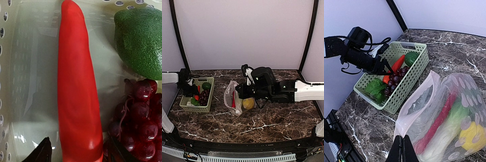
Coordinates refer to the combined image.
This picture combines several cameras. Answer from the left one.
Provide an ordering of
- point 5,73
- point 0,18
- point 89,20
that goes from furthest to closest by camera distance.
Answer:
point 89,20 > point 5,73 > point 0,18

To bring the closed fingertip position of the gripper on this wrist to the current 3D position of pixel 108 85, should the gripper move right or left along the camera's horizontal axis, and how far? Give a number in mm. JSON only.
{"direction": "right", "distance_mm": 30}

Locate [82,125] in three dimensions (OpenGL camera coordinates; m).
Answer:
(0.001, -0.027, -0.067)

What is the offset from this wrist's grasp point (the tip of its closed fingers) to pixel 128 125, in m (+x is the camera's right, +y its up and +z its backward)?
(0.047, 0.012, -0.008)

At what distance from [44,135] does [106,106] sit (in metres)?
0.08

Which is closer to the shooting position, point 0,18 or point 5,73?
point 0,18

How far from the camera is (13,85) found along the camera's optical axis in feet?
0.33

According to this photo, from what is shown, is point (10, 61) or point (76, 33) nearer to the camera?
point (76, 33)

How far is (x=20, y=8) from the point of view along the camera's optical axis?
89 mm

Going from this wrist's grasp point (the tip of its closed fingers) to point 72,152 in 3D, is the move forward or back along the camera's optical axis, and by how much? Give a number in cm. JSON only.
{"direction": "back", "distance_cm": 2.5}

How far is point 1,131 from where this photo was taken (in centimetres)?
8.2

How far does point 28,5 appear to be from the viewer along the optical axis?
0.09 m

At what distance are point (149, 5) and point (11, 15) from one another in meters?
0.13

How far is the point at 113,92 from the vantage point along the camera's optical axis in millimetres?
126

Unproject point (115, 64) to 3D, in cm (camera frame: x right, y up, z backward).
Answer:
(3.8, 1.8, -12.3)

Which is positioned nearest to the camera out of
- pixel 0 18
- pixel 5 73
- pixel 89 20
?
pixel 0 18

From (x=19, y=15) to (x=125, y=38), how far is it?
0.10 m

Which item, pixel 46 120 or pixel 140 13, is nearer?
pixel 140 13

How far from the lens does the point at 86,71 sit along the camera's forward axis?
7.1cm

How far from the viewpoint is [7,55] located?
9.0cm

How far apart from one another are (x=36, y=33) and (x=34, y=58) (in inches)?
0.92

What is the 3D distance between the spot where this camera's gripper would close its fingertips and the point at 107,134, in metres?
0.05

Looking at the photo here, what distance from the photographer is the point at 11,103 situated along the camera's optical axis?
0.328 feet

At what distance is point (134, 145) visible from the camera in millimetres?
86

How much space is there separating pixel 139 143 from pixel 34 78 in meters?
0.12

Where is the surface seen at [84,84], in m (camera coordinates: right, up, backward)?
(0.002, -0.002, -0.069)
